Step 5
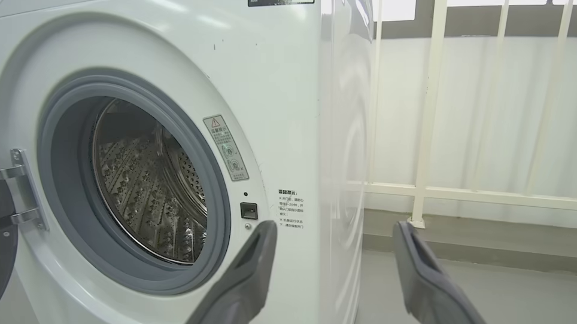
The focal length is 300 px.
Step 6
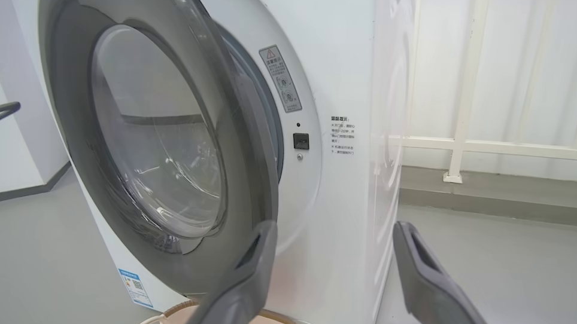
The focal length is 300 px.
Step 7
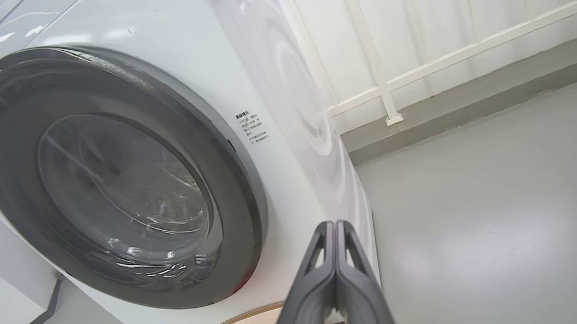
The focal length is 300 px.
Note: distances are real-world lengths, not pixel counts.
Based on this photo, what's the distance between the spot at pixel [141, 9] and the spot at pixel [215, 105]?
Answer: approx 138 mm
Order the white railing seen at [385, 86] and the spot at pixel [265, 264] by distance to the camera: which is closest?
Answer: The spot at pixel [265, 264], by the look of it.
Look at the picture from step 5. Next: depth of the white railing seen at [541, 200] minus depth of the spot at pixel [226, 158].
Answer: The white railing seen at [541, 200] sits 604 mm further back.
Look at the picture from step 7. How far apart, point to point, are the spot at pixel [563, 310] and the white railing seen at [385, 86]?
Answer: Around 956 mm.
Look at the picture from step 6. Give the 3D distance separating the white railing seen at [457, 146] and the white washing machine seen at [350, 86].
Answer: About 920 mm.
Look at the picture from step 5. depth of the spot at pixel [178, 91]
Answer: The camera is 364 mm from the spot at pixel [178, 91].
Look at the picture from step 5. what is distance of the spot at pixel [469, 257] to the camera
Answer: Depth: 1073 mm.
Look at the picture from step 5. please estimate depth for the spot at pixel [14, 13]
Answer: Roughly 397 mm.
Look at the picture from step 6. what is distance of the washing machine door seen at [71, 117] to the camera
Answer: Approximately 519 mm.
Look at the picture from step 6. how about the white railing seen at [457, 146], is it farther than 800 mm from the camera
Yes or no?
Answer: yes
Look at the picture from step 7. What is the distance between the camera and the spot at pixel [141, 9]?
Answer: Roughly 382 mm.
